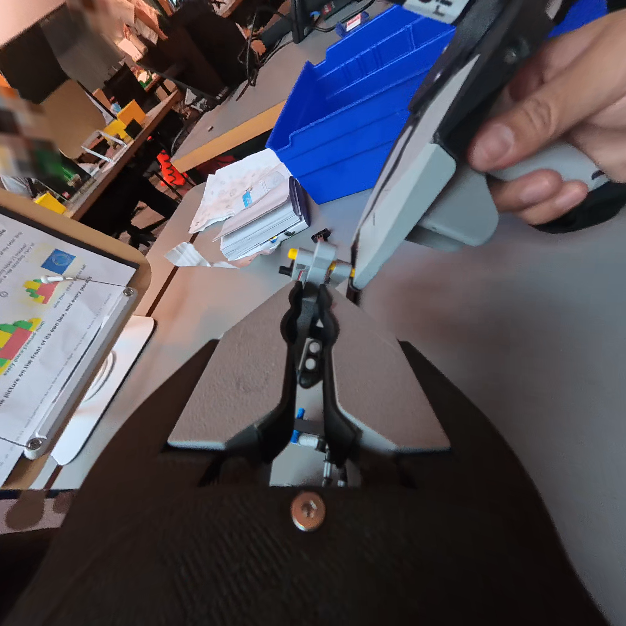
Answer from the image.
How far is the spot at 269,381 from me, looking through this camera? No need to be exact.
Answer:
It's about 8cm away.
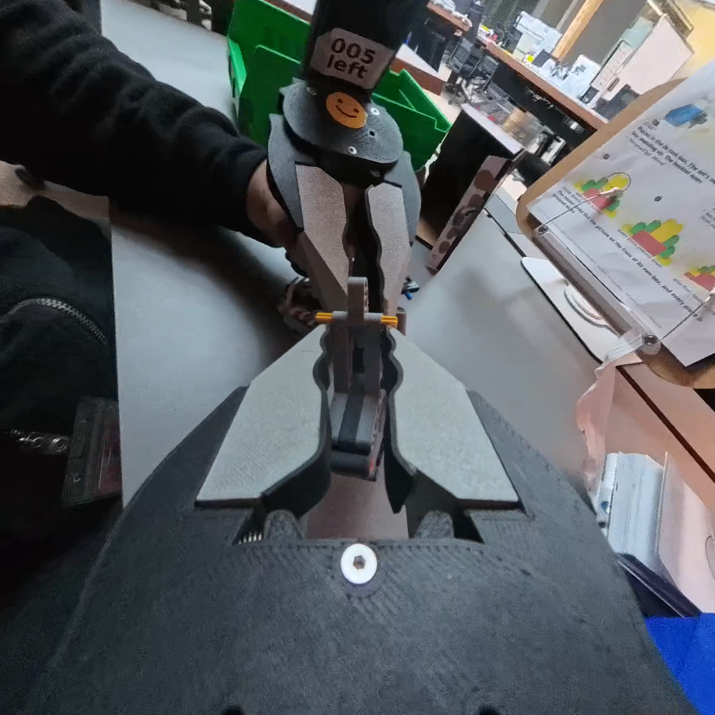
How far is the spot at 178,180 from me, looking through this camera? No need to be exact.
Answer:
It's about 25cm away.
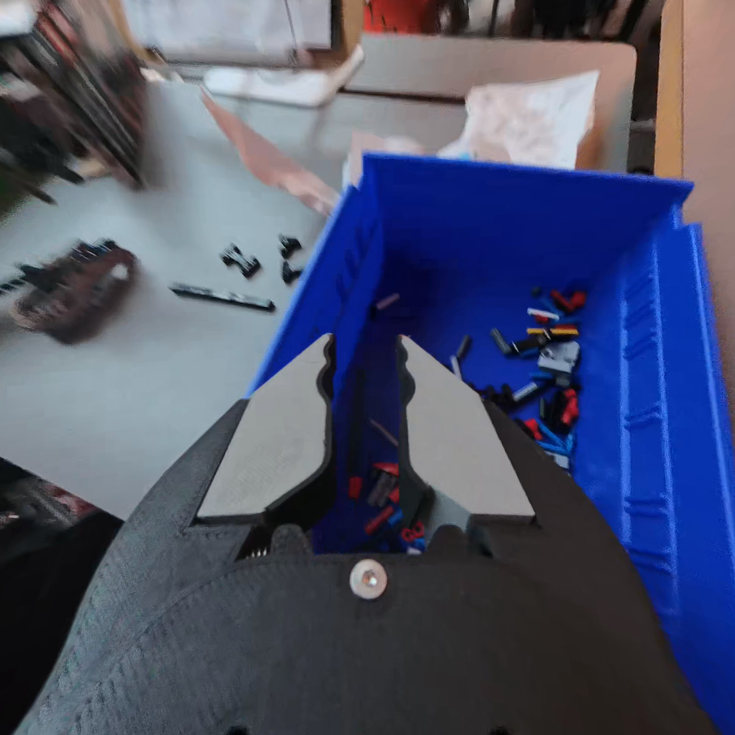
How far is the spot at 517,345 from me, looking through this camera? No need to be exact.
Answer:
It's about 25cm away.
